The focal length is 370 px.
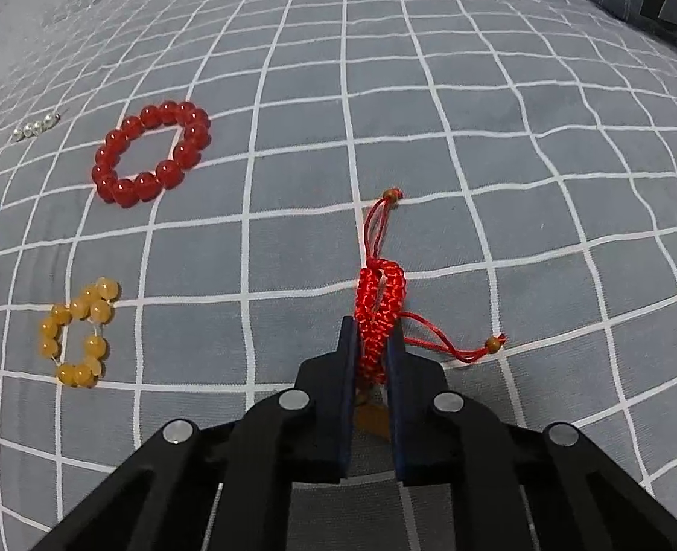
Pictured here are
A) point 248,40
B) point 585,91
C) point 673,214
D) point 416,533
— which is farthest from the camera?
point 248,40

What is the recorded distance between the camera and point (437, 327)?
0.134m

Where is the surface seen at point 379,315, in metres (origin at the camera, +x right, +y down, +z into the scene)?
(0.013, 0.013, 0.117)

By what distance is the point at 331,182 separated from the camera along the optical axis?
16.5 cm

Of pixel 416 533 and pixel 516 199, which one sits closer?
pixel 416 533

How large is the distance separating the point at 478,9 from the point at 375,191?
223 millimetres

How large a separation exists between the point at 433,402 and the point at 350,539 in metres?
0.073

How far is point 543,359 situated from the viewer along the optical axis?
0.409 ft

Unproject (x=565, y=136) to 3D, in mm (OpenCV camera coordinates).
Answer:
(123, -74, 164)

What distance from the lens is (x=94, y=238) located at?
0.533 ft

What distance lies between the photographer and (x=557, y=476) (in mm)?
51

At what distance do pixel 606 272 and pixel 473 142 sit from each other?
0.091 meters

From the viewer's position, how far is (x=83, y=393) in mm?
131

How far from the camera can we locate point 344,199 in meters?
0.161

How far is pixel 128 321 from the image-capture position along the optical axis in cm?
14.4

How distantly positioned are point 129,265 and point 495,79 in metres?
0.225

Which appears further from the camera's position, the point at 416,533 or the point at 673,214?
the point at 673,214
